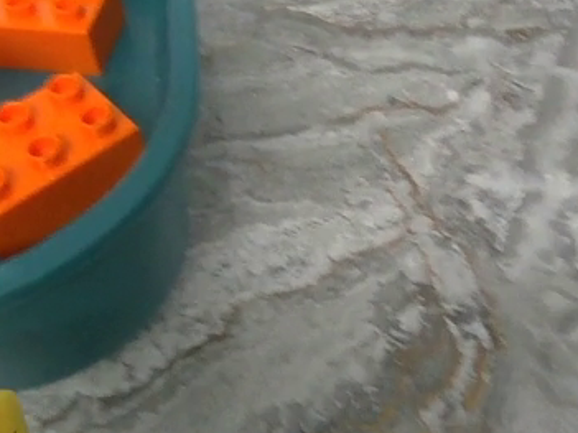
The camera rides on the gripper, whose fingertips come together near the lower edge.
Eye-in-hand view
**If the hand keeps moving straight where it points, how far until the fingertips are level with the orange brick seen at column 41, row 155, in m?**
0.087 m in the pointing direction.

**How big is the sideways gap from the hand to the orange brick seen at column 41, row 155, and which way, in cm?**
Roughly 7.9 cm to the left for the orange brick seen at column 41, row 155.

